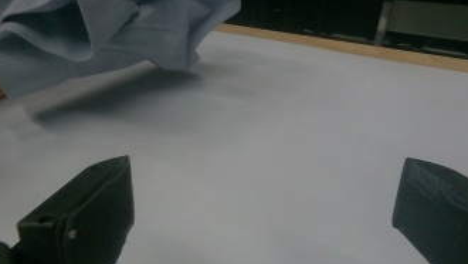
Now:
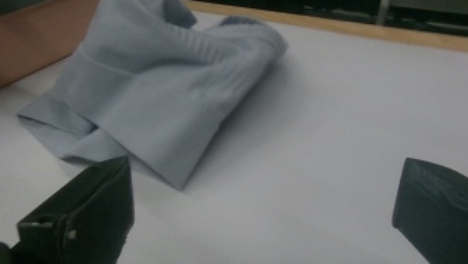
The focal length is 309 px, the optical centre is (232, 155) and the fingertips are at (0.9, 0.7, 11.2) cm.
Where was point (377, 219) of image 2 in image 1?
[375, 223]
